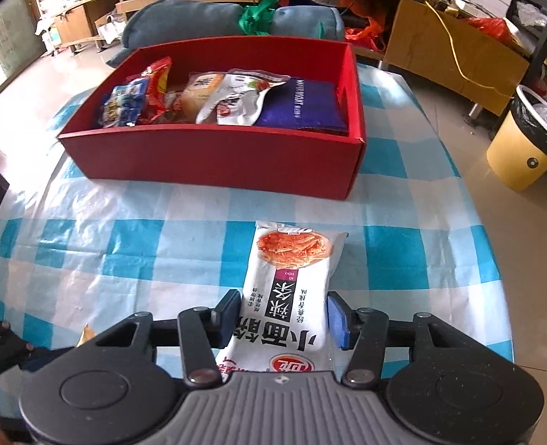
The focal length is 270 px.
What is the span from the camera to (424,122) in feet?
0.877

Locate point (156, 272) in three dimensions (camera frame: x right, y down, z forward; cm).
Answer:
(-9.2, 3.9, 19.4)

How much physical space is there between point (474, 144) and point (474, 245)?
2.463ft

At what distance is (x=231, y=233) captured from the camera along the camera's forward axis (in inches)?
8.20

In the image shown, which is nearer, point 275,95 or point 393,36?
point 275,95

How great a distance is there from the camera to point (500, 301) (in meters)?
0.159

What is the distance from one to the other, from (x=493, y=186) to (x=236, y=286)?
816 mm

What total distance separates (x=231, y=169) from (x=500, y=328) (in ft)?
0.860

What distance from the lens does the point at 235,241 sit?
0.671 ft

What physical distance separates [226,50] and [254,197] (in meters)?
0.201

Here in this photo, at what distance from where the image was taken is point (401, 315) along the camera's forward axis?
0.175 meters

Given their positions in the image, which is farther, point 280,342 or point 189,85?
point 189,85

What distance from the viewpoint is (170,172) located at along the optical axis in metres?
0.219

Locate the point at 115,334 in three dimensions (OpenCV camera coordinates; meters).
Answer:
(-0.051, 0.035, 0.070)

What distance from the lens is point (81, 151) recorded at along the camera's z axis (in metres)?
0.205

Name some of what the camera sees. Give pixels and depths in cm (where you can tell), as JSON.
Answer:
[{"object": "black liner", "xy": [533, 127]}, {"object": "white spicy-strip packet", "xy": [290, 294], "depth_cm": 12.5}, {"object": "red box", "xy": [214, 160], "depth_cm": 20.0}, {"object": "grey-blue cushion", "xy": [193, 20], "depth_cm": 30.8}, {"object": "cardboard box", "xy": [309, 165], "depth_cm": 18.9}]

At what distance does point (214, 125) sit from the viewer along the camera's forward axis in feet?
0.565

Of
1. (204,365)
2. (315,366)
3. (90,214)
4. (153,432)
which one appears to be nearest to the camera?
(153,432)
